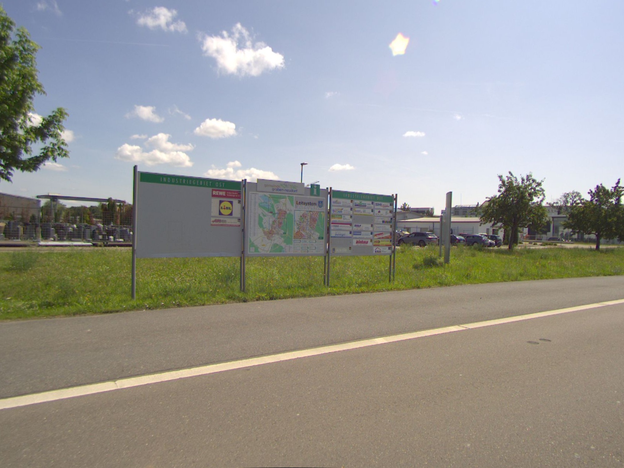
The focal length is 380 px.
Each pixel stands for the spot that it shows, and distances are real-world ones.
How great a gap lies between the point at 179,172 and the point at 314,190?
3679 millimetres

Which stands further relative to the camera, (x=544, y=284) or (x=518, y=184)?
(x=518, y=184)

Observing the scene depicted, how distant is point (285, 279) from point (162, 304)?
12.0 feet

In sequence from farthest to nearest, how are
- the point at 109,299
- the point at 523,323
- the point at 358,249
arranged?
the point at 358,249, the point at 109,299, the point at 523,323

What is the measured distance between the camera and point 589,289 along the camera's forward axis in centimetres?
1199

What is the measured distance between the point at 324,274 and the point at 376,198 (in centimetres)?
286

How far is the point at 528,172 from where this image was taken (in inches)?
1113

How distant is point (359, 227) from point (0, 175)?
9.36 m

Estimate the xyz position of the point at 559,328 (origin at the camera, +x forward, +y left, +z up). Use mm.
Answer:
(6731, -4183, -1544)

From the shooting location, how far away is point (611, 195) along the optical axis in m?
37.2

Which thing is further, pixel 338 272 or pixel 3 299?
pixel 338 272

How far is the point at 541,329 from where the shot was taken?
6.63 metres

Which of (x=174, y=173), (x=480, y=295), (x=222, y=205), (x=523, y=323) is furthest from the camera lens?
(x=480, y=295)

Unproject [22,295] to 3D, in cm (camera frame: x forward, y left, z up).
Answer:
(741, 584, -119)

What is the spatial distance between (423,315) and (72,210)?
6034 cm

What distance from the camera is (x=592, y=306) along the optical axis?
354 inches

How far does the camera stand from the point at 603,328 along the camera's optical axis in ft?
22.3

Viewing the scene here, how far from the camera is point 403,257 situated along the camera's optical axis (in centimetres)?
1676

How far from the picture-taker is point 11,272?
862cm

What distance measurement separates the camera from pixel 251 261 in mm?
12141

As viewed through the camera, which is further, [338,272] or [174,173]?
[338,272]

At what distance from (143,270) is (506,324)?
28.1 feet

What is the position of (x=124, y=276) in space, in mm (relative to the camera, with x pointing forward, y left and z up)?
(9397, 4727, -1018)
